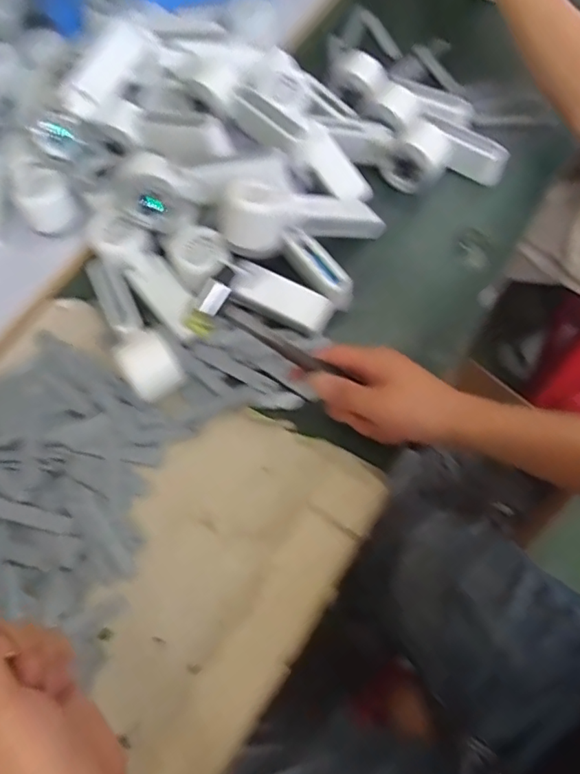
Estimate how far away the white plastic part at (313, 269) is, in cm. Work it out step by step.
Opposite edges: (284, 232), (349, 304)
Physical size: about 9.9 cm
Apparent size = sqrt((349 - 284)^2 + (304 - 232)^2) = 97 px
Focal length: about 530 px
Distance = focal length * physical size / apparent size = 530 * 9.9 / 97 = 54.1 cm
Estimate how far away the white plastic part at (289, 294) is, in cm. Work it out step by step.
Opposite edges: (233, 267), (333, 314)
Physical size: about 11.2 cm
Apparent size = sqrt((333 - 233)^2 + (314 - 267)^2) = 110 px
Distance = focal length * physical size / apparent size = 530 * 11.2 / 110 = 54.0 cm
